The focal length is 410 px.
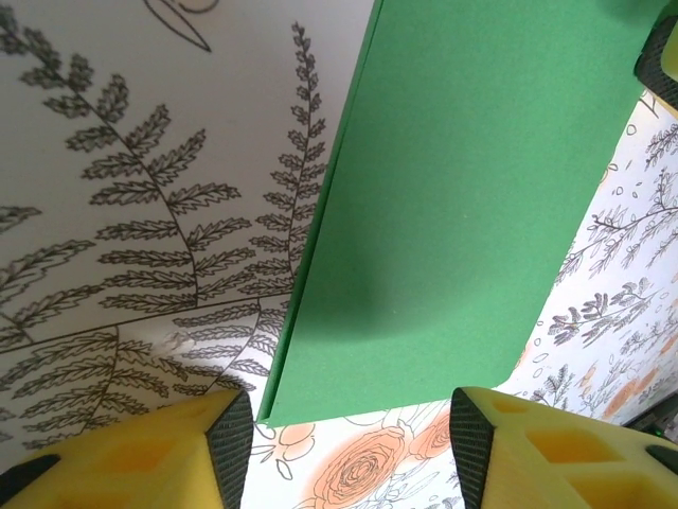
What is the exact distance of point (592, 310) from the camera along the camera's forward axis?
0.606 ft

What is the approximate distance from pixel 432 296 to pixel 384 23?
68mm

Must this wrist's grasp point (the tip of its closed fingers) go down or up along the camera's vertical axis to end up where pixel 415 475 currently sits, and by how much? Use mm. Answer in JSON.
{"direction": "down", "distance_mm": 55}

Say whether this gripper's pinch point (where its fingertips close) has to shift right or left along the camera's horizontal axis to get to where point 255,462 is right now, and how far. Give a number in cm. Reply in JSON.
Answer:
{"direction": "left", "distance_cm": 2.4}

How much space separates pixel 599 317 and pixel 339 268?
0.163 metres

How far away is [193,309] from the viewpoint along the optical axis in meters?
0.075

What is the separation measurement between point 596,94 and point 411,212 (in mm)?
64

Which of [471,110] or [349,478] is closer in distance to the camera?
[471,110]

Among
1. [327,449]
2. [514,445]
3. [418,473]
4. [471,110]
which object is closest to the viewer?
[514,445]

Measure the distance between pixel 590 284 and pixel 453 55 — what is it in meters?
0.132

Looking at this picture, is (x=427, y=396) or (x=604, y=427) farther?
(x=427, y=396)

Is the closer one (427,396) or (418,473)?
(427,396)

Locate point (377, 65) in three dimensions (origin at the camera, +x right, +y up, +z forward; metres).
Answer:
(0.006, 0.033, 0.071)

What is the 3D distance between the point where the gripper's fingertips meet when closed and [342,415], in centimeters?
2.4

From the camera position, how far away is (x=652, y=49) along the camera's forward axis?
11.0 cm

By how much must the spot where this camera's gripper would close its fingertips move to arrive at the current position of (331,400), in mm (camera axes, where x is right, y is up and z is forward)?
(-5, -4, 16)

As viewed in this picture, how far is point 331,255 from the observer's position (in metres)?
0.086

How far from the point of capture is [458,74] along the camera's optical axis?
0.081 m

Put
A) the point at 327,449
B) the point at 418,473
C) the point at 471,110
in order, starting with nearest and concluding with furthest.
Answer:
the point at 471,110, the point at 327,449, the point at 418,473

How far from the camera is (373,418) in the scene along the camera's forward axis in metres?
0.127

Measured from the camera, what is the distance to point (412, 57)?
0.243ft

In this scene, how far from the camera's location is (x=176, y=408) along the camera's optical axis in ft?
0.263

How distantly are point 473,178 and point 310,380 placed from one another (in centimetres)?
6.2

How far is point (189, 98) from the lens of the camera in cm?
5.8

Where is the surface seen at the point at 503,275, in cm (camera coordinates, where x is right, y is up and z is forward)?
(4.9, -0.6, 12.6)

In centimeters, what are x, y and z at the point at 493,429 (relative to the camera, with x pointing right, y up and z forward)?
(2.5, -3.0, 6.9)

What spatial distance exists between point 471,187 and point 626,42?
0.057 m
